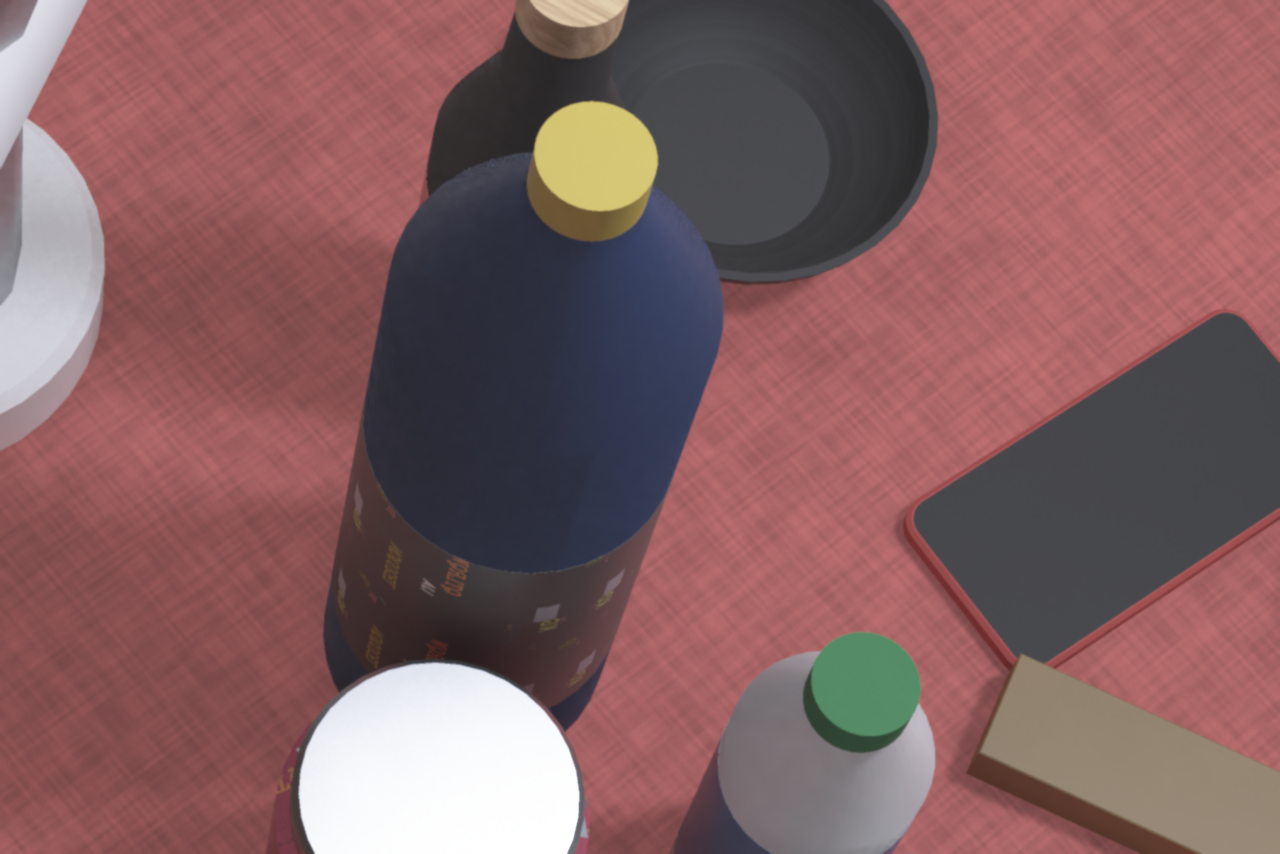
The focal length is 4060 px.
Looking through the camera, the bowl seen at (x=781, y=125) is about 135cm away.
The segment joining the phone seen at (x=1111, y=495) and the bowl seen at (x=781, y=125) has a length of 17cm.
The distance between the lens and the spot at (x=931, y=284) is 133cm.
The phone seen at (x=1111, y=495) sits 130cm from the camera.
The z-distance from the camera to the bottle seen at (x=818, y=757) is 110cm.
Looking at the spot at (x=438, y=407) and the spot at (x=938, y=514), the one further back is the spot at (x=938, y=514).
